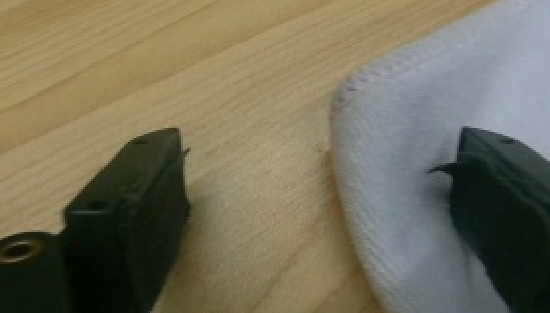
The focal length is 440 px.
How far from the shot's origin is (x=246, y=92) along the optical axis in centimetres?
12.2

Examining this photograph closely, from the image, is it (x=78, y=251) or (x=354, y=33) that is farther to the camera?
(x=354, y=33)

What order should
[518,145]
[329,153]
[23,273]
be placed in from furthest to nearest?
[329,153], [518,145], [23,273]

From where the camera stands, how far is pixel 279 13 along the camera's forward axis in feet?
0.442

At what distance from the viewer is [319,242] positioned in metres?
0.104

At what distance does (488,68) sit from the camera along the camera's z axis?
10.8 centimetres

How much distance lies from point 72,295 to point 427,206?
67 millimetres

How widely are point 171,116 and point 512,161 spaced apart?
0.082 meters

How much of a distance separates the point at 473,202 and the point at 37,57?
0.120m

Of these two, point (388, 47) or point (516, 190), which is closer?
point (516, 190)

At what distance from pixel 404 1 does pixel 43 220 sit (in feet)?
0.391

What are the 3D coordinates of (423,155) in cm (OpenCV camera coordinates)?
(3.2, 0.0, 9.5)

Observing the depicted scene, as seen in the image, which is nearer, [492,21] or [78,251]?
[78,251]

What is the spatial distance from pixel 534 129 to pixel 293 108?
0.060 meters

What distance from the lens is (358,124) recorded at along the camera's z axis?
9.3 centimetres

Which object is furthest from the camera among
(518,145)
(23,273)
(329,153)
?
(329,153)

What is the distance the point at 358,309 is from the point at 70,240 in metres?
0.062

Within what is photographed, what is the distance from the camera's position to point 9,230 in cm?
10.5

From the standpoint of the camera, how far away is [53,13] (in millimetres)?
135

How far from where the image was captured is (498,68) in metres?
0.109

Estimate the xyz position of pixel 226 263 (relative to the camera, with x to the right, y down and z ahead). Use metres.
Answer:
(-0.011, 0.025, 0.101)

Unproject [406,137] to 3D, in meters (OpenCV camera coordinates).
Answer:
(0.029, -0.004, 0.095)

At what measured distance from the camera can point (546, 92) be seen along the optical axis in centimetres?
10.8
